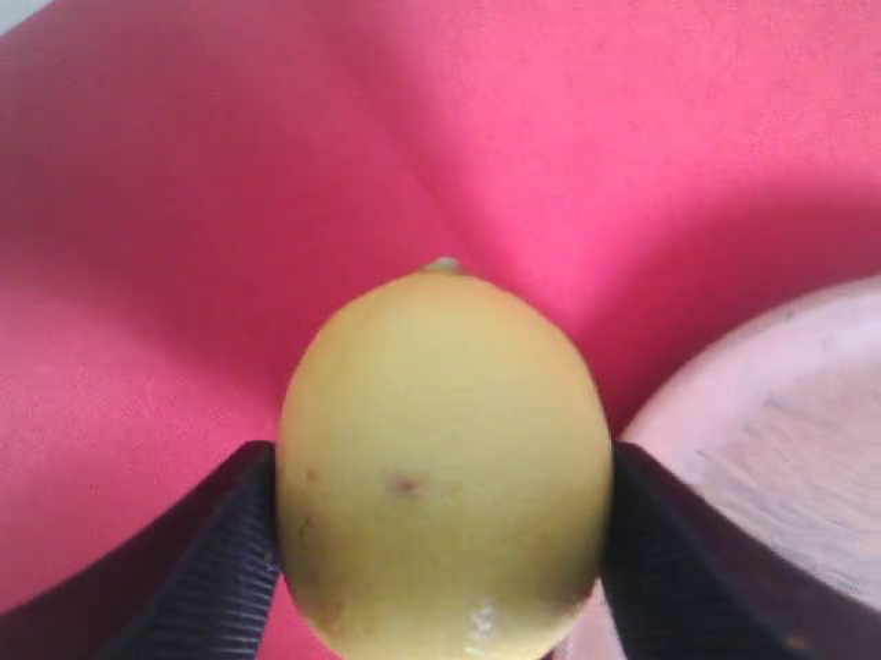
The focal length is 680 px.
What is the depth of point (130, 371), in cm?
13.6
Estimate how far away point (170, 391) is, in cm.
13.7
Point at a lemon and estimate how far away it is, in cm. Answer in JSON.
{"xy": [445, 447], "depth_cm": 9.2}
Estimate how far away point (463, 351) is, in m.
0.096
